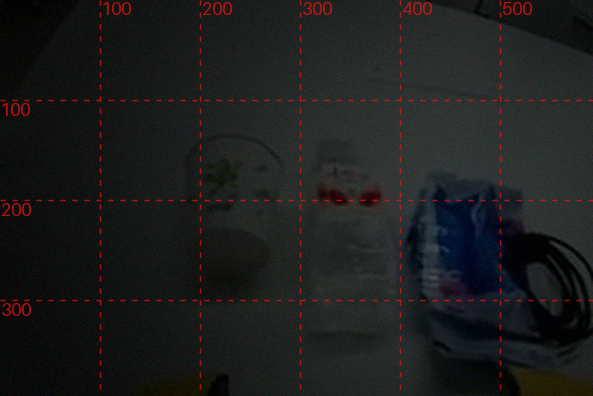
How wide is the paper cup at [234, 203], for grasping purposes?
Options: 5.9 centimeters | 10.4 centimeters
5.9 centimeters
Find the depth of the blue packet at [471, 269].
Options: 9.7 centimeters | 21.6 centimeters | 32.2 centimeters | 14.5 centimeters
32.2 centimeters
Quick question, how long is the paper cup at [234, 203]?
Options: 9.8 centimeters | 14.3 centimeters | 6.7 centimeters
9.8 centimeters
